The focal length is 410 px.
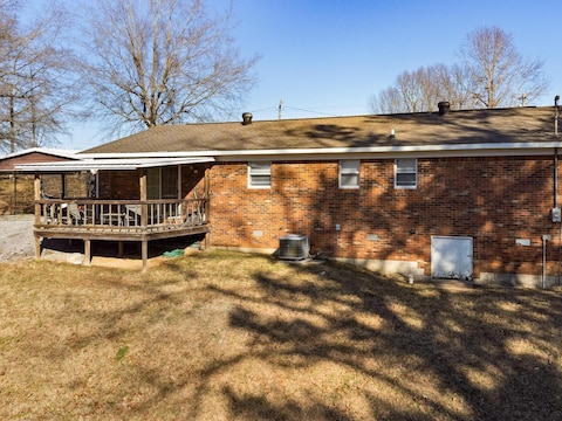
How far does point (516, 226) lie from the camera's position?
10.3 meters

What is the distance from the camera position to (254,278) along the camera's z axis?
34.0 feet

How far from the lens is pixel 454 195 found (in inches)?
428

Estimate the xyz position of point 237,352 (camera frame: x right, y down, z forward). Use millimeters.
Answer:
(-746, 2461, 7136)

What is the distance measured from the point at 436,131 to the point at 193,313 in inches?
351

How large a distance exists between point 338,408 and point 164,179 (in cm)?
1079

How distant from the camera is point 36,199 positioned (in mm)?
12549

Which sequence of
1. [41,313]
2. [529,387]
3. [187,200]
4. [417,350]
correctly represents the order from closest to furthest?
[529,387]
[417,350]
[41,313]
[187,200]

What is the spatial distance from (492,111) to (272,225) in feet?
30.2

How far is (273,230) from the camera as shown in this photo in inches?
508

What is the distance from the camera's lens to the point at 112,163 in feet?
41.5

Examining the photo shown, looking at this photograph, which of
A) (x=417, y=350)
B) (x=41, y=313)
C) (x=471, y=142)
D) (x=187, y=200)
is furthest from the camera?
(x=187, y=200)

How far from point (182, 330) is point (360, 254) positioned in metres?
5.87

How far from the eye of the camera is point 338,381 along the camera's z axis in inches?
248

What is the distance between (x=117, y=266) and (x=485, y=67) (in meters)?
35.9

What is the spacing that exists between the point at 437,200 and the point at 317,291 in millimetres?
4410

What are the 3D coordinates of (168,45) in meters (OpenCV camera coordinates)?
(-8.05, -11.92, 30.11)

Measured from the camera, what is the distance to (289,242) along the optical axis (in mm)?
11703

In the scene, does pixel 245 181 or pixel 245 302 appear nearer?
pixel 245 302

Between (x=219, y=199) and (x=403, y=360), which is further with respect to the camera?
(x=219, y=199)

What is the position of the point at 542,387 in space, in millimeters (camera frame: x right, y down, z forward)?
(3972, 2697, 5853)

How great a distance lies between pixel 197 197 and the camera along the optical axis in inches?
548

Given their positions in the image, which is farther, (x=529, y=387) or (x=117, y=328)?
(x=117, y=328)
